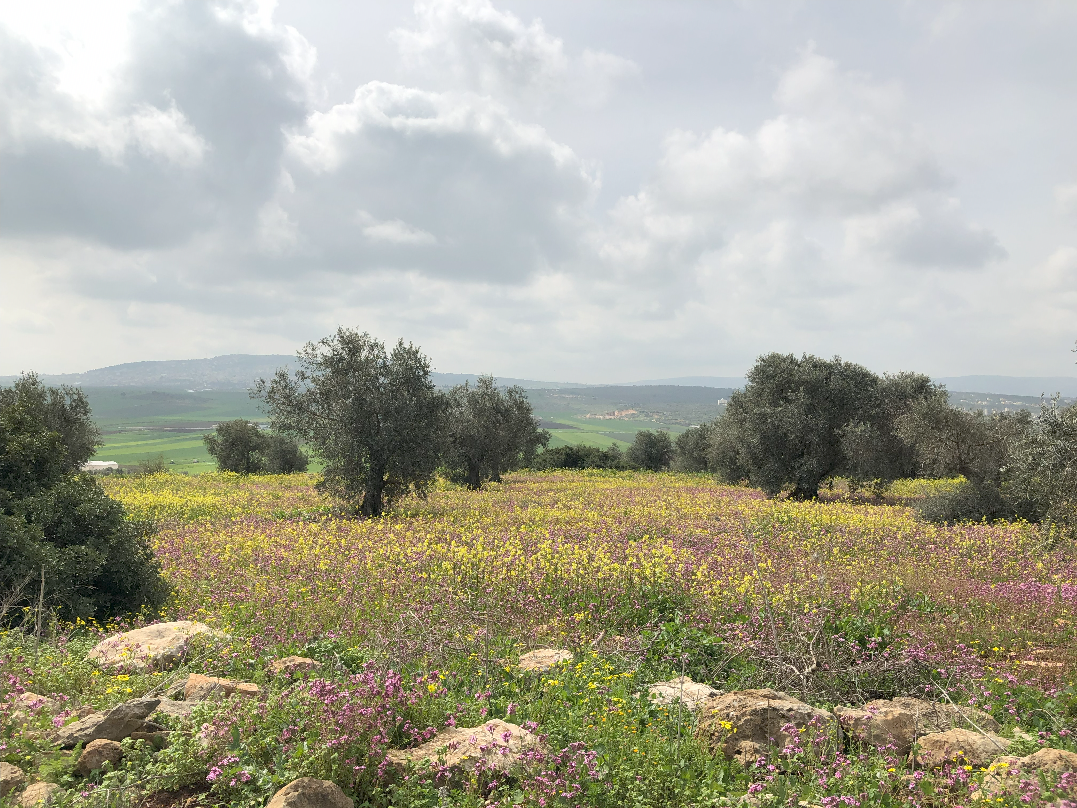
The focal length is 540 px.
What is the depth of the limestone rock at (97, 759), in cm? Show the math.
Edges: (77, 768), (122, 751)
Physical size ≈ 37.6 cm
Size in pixels = √((122 - 77)² + (768 - 751)²) = 48 px
Depth = focal length · physical size / size in pixels = 540 · 37.6 / 48 = 423.0 cm
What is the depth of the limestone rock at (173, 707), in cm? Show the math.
Edges: (157, 706), (192, 710)
Physical size ≈ 32.7 cm
Size in pixels = √((192 - 157)² + (710 - 706)²) = 35 px
Depth = focal length · physical size / size in pixels = 540 · 32.7 / 35 = 504.5 cm
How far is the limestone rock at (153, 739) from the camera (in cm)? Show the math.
Edges: (129, 735), (169, 734)
Physical size ≈ 33.3 cm
Size in pixels = √((169 - 129)² + (735 - 734)²) = 40 px
Depth = focal length · physical size / size in pixels = 540 · 33.3 / 40 = 449.6 cm
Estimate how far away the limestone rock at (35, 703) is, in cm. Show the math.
Edges: (15, 699), (54, 705)
Physical size ≈ 32.7 cm
Size in pixels = √((54 - 15)² + (705 - 699)²) = 39 px
Depth = focal length · physical size / size in pixels = 540 · 32.7 / 39 = 452.8 cm
